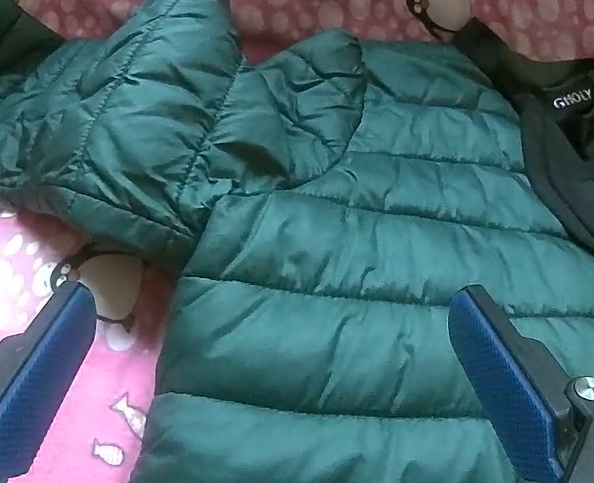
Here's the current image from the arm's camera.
The surface at (537, 66) sits 30.4 centimetres from the camera.
The surface at (358, 372) sits 16.4 centimetres from the camera.
The surface at (575, 375) sits 15.7 centimetres from the camera.
The surface at (426, 257) sits 19.8 centimetres from the camera.
The surface at (327, 193) sits 21.9 centimetres from the camera.
